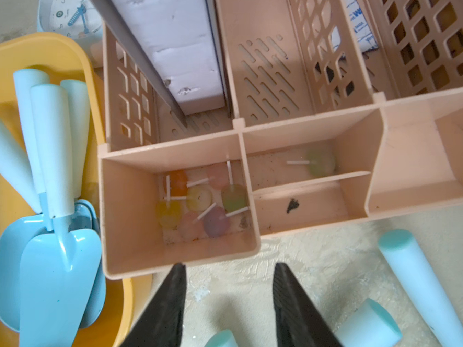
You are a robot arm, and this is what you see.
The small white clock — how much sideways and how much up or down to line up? Left by 0.169 metres / up by 0.097 metres
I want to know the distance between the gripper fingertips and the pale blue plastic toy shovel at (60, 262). ~0.171 metres
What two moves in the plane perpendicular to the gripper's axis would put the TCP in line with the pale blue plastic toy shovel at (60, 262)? Left by 0.139 metres / down by 0.072 metres
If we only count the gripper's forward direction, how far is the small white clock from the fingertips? ~0.210 metres
